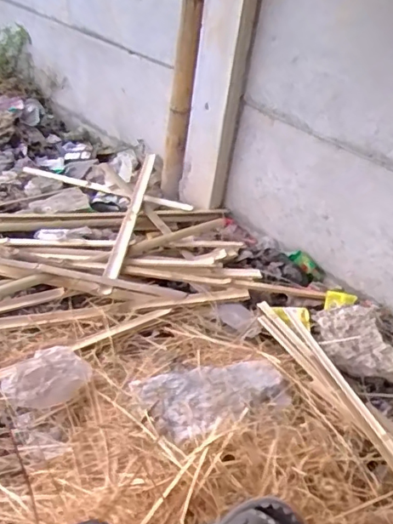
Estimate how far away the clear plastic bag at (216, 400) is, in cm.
116.8
